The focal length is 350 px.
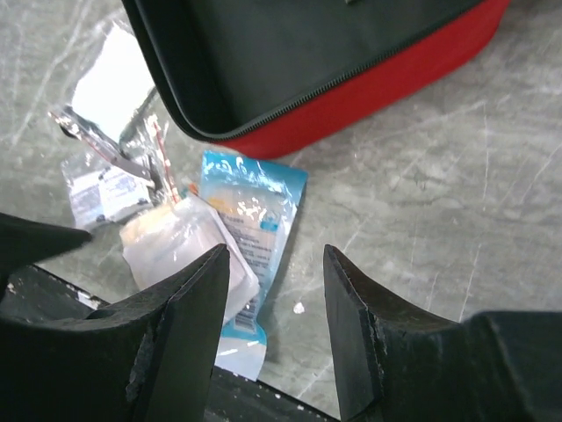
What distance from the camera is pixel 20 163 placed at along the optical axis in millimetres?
384

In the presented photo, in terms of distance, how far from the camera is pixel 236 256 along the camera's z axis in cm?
27.9

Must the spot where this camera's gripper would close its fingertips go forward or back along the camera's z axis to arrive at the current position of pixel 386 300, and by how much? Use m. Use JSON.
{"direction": "back", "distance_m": 0.063}

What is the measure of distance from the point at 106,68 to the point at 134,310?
331 mm

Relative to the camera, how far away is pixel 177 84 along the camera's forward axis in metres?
0.23

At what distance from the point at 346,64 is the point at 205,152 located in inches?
5.46

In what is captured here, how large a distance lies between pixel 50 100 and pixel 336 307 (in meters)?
0.41

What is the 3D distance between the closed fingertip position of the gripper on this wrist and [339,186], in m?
0.14

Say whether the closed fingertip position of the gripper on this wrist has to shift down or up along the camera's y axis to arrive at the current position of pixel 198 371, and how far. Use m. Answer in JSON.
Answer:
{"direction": "down", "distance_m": 0.028}

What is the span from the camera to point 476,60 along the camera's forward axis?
0.800 ft

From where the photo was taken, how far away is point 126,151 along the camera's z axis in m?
0.34

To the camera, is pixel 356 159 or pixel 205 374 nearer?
pixel 205 374

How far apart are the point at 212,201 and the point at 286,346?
0.456ft

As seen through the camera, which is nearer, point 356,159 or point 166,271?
point 356,159

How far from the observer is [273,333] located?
29.0 centimetres

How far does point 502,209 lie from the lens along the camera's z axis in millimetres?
239

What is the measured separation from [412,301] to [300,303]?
8.7cm

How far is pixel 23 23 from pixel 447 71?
44.7 centimetres

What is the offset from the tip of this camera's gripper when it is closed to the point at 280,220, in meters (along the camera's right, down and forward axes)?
(-0.001, -0.010, 0.131)

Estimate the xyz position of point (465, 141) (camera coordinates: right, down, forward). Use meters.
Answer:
(0.128, -0.048, 0.246)

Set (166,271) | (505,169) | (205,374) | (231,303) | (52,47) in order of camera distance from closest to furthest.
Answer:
(205,374) < (505,169) < (231,303) < (166,271) < (52,47)

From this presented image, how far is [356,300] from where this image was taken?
0.09 m

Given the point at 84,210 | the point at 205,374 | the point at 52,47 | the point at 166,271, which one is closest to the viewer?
the point at 205,374

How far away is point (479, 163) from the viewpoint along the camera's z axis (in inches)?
9.58

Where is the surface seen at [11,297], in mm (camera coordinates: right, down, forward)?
(-311, 99, 385)

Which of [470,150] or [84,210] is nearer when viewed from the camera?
[470,150]

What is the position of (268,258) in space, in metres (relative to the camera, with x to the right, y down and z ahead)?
(-0.016, 0.039, 0.278)
